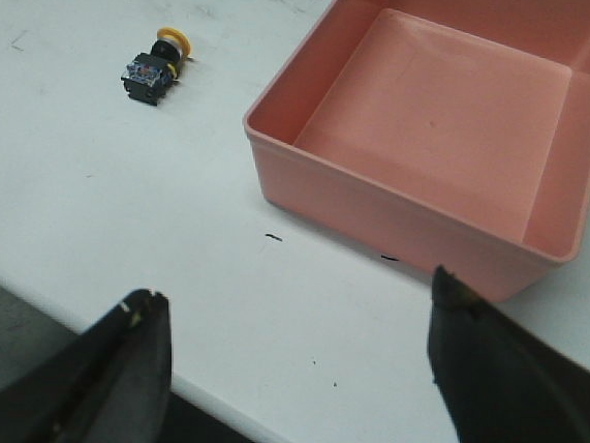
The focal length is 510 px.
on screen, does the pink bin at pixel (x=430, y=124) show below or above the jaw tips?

above

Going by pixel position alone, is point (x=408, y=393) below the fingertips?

yes

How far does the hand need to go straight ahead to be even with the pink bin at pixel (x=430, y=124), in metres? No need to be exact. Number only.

0.39

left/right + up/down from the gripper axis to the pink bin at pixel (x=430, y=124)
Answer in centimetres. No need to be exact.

right by 13 / down by 5

